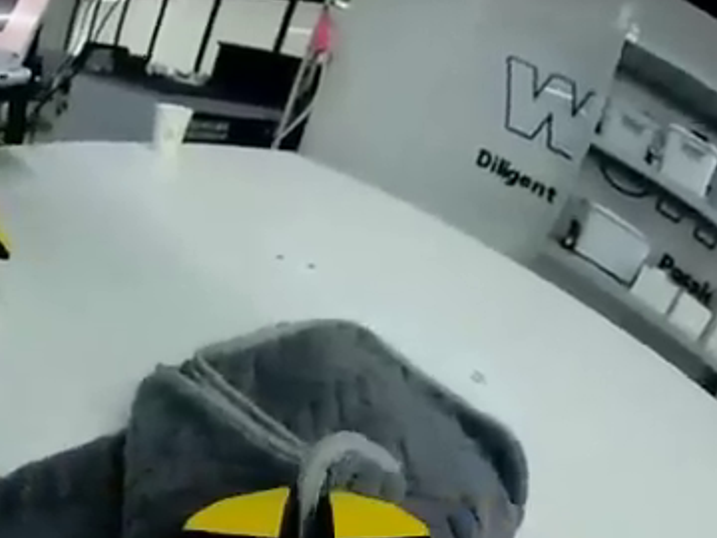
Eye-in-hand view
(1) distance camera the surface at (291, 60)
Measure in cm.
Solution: 317.1 cm
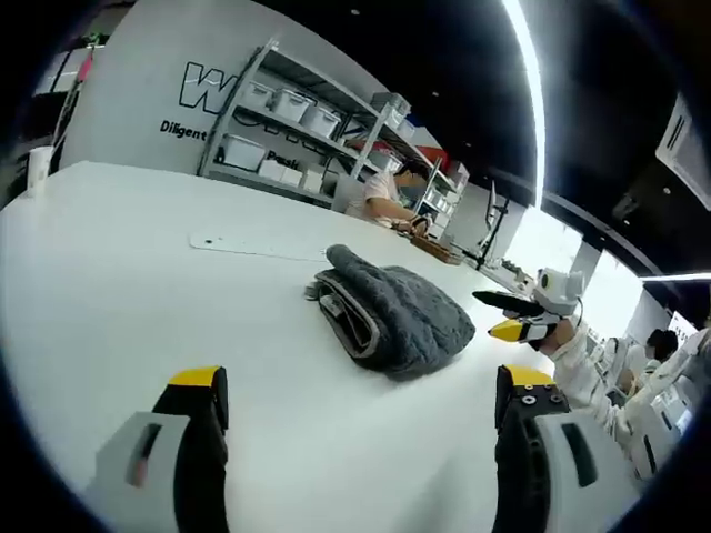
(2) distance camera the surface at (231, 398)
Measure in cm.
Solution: 11.4 cm
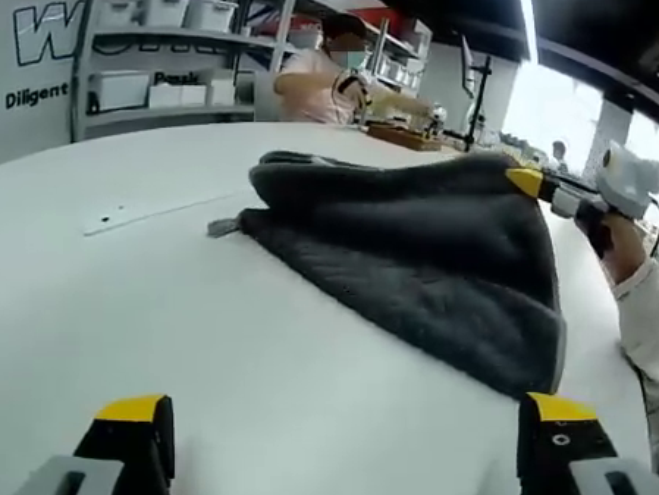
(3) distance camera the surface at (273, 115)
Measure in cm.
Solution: 149.3 cm
